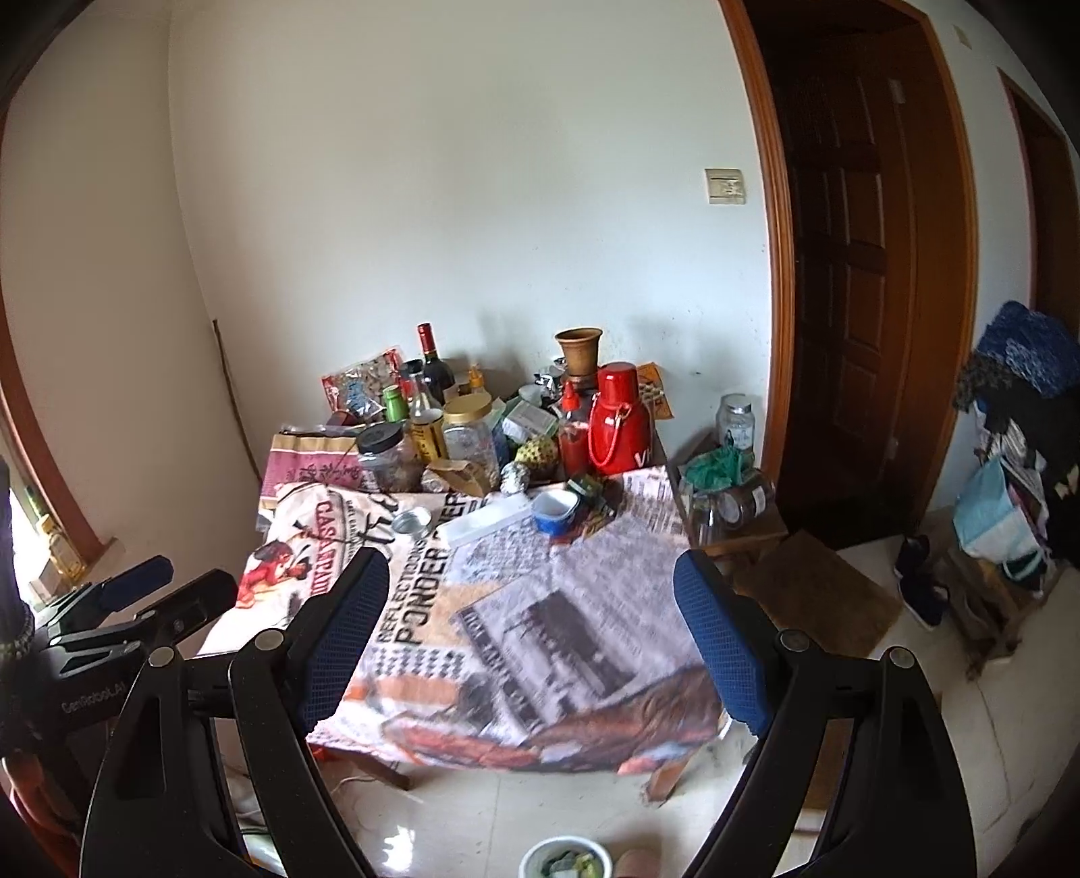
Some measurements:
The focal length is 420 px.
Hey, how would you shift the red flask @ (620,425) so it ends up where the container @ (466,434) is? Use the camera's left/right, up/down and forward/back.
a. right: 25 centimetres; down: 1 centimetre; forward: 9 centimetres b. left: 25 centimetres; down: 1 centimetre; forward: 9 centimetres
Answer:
b
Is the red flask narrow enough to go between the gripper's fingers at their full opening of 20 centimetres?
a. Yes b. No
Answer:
a
